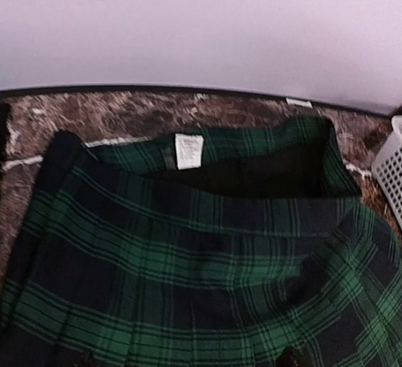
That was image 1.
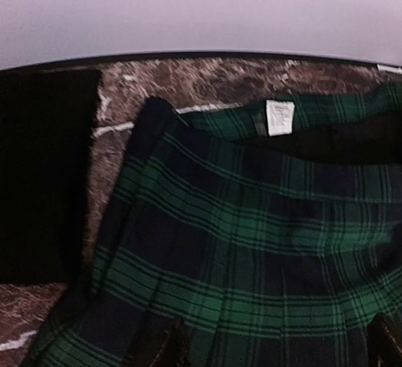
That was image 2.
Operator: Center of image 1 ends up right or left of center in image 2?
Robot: right
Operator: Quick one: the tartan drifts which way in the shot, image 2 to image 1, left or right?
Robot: left
